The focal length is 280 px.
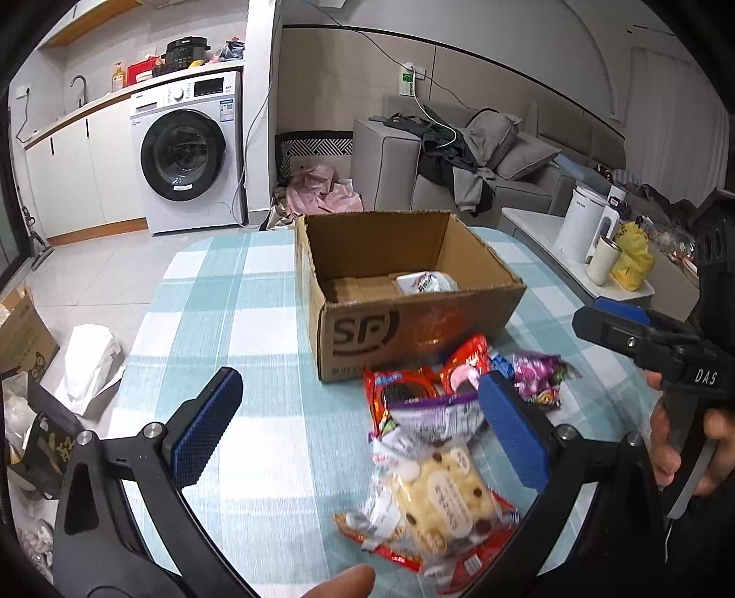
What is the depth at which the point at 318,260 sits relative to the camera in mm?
440

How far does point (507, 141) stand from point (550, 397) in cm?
209.1

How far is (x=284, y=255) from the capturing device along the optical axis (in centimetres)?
53.9

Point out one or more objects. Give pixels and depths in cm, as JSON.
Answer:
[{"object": "white snack packet", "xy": [425, 282], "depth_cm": 36.9}, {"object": "white kettle", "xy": [581, 226], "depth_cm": 84.9}, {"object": "purple candy bag", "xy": [535, 375], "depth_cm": 26.8}, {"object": "washing machine", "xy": [189, 152], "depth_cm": 145.6}, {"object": "open cardboard box", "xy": [368, 336], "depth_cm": 28.3}, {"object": "sofa", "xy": [432, 196], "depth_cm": 168.9}]

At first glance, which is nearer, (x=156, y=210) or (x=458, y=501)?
(x=458, y=501)

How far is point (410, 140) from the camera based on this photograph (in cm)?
145.9

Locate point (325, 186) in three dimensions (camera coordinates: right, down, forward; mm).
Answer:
(-268, -813, 2140)

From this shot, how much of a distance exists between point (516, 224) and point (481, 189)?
56.1 centimetres

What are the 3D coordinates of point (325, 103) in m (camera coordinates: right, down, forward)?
(-0.270, -1.485, 1.907)

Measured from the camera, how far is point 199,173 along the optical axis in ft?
4.924

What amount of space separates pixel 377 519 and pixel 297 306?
0.325 m

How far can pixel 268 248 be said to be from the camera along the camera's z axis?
1.832ft

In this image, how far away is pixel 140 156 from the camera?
1.274 m

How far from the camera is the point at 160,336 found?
346mm

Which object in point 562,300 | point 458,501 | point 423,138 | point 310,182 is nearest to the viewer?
point 458,501

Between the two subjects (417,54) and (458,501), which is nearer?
(458,501)

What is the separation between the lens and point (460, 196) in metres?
1.626

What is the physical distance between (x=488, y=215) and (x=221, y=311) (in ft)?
6.117
